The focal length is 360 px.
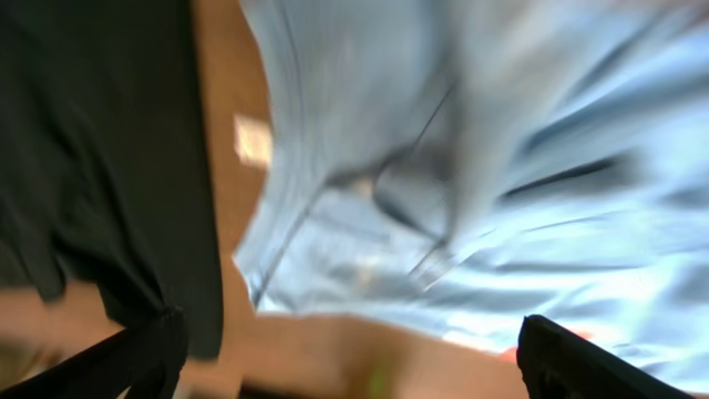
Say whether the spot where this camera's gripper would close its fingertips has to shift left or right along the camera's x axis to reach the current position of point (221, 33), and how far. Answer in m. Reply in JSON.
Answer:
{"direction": "left", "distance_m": 0.074}

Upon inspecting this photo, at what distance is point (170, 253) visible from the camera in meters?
0.30

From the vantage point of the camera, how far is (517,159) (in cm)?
20.3

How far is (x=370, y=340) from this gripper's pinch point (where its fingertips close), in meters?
0.24

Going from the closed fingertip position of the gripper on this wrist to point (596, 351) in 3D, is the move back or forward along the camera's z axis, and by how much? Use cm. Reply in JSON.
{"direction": "back", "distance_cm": 2.4}

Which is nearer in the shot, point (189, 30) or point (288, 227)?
point (189, 30)

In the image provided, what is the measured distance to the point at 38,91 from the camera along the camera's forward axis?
0.759 ft

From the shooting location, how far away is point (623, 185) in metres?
0.20

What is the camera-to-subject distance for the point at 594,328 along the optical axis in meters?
0.25

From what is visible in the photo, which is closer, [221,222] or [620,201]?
[620,201]

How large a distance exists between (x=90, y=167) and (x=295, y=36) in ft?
0.61

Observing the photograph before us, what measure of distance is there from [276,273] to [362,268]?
6.8 cm

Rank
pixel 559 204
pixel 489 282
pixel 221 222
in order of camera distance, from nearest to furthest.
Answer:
1. pixel 559 204
2. pixel 489 282
3. pixel 221 222

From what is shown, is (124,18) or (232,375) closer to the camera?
(124,18)

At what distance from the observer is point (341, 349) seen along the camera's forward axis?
1.107 ft

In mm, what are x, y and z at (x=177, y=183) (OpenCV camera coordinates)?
(-127, -12, 256)

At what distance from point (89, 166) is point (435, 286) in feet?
0.88

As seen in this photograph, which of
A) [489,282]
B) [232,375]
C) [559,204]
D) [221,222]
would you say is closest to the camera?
[559,204]

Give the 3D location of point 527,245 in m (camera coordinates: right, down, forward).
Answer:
(0.111, 0.029, 0.232)

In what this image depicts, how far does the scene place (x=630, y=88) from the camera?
17.3 centimetres

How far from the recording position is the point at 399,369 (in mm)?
336

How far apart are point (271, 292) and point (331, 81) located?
17.2 cm

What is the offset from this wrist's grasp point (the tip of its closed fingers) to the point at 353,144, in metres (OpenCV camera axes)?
(0.000, -0.067, 0.124)

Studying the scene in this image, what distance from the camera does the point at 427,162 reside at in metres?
0.21

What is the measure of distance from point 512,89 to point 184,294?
306 millimetres

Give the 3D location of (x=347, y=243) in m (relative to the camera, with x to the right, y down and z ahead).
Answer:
(-0.006, 0.031, 0.258)

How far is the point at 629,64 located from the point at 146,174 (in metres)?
0.29
